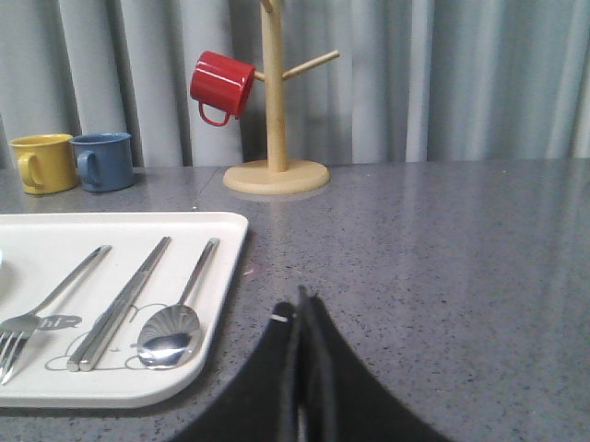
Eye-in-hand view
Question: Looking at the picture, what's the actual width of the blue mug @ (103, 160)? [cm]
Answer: 6.7 cm

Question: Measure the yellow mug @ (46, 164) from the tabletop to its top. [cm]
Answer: 6.5 cm

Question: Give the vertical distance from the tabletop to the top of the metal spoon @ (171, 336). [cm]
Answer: 1.5 cm

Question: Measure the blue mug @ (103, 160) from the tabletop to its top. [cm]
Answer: 6.5 cm

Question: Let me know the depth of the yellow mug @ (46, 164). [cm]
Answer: 58.5 cm

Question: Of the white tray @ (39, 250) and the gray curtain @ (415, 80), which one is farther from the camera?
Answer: The gray curtain

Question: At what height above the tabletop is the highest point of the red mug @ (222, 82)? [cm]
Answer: 15.9 cm

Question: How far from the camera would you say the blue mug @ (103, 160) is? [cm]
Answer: 58.3 cm

